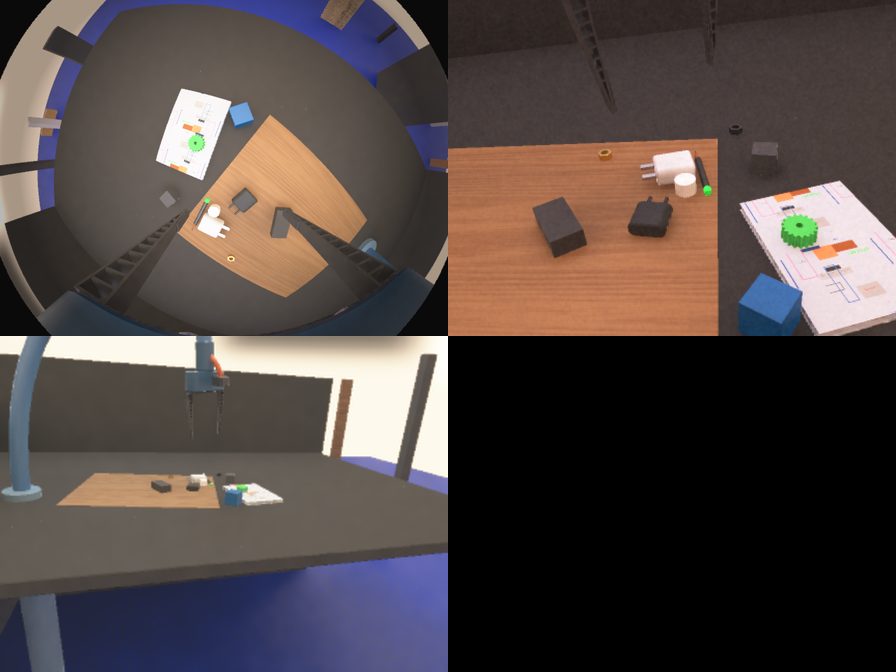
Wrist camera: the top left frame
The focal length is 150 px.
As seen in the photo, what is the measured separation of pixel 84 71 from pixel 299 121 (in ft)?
2.695

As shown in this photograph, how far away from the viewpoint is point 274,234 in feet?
0.943

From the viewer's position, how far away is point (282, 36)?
0.843ft

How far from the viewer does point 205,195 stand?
318 mm

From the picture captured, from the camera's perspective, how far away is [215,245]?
0.329 m

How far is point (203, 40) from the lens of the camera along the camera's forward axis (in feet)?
0.926

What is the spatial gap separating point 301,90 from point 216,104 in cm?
19.4

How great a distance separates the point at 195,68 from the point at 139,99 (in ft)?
0.537

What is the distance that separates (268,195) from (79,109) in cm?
70.6

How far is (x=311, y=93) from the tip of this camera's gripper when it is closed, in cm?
31.1

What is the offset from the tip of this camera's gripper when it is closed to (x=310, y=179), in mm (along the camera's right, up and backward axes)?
(175, 19, -147)

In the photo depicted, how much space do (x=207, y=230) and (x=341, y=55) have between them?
5.780ft

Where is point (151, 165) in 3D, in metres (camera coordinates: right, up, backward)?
(-0.171, 0.006, -0.329)

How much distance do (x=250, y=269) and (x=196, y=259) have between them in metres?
0.145

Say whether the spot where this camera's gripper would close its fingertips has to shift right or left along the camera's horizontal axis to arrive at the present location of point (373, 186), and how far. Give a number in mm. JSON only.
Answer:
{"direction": "right", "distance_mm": 401}

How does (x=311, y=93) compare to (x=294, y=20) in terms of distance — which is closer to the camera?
(x=311, y=93)

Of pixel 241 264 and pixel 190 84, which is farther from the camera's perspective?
pixel 241 264

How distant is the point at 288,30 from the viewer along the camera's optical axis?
251 mm

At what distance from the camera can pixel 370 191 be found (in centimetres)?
26.7

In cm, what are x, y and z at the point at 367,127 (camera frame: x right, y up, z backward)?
(37.4, 10.5, -25.3)

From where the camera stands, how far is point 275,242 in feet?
1.020

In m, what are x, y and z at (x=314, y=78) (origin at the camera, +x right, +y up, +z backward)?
(0.213, 0.211, -0.262)

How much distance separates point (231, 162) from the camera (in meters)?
0.306

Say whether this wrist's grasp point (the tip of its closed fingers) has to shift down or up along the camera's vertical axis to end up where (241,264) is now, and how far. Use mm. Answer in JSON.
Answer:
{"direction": "down", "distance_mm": 202}
